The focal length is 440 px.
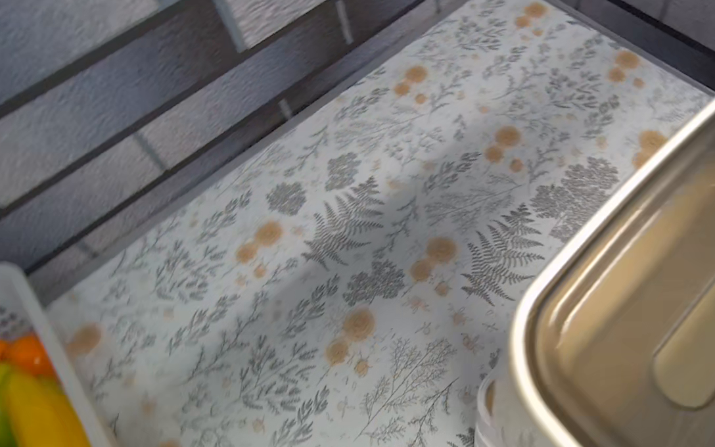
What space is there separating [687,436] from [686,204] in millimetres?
89

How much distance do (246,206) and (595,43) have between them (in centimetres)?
64.0

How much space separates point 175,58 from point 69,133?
153mm

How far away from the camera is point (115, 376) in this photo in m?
0.610

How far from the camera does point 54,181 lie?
643 mm

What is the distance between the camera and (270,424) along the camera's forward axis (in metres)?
0.533

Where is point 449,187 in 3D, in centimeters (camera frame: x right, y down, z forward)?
(14.1, -4.9, 65.4)

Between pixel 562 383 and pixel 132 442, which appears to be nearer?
pixel 562 383

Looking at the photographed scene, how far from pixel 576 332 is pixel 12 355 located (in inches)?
24.42

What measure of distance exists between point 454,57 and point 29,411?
73.1cm

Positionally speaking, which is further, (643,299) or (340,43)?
(340,43)

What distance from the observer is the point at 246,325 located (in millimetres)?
608

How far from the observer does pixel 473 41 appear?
80.6 centimetres

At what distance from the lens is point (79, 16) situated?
57.1 centimetres

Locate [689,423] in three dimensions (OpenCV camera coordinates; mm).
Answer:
(109, 61, 123)

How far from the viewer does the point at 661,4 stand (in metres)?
0.710

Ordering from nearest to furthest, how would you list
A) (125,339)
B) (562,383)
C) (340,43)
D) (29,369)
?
(562,383), (29,369), (125,339), (340,43)

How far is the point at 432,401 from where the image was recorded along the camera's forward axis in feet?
1.644

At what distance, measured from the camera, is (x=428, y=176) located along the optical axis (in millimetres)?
671

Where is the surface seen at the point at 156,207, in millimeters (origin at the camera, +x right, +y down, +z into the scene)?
(-293, -18, 747)

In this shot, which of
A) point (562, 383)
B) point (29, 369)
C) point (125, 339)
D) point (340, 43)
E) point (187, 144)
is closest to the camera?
point (562, 383)

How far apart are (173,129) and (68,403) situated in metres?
0.358

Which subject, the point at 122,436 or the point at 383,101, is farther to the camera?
the point at 383,101
